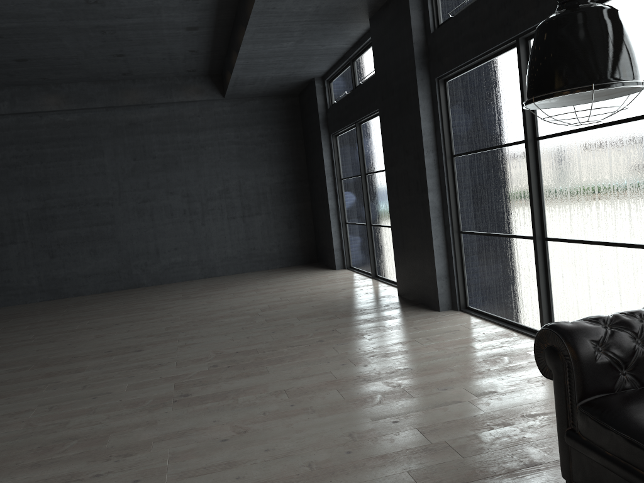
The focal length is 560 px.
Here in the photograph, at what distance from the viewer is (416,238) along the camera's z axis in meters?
6.98

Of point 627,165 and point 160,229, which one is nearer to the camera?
point 627,165

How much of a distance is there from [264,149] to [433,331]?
7.63 meters

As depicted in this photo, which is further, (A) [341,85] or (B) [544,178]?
(A) [341,85]

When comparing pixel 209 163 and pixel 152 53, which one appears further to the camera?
pixel 209 163

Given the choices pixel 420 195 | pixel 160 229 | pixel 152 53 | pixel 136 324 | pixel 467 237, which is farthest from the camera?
pixel 160 229

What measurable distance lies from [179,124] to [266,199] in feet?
8.02

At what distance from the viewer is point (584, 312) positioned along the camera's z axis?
4.50 meters

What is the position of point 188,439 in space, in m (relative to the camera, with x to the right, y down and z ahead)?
(-0.89, 1.36, 3.71)

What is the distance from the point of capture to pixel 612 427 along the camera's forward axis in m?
2.28

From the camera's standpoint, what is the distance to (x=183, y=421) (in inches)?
160

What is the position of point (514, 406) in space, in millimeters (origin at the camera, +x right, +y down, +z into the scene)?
(1261, 1117, 3650)

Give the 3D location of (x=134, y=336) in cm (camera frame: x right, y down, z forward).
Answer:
(-240, 128, 714)

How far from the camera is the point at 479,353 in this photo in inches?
190

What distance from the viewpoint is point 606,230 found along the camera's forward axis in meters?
4.14

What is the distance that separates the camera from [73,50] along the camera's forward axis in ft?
30.1

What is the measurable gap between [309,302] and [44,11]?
17.3 ft

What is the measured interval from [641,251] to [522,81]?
178 centimetres

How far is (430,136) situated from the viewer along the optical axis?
6.43 metres

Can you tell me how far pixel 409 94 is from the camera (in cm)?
663

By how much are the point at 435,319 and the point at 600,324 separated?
3604 millimetres

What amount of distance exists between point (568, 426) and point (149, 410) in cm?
307

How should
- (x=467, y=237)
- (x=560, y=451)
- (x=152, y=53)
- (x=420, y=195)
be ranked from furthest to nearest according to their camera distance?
(x=152, y=53) > (x=420, y=195) > (x=467, y=237) > (x=560, y=451)
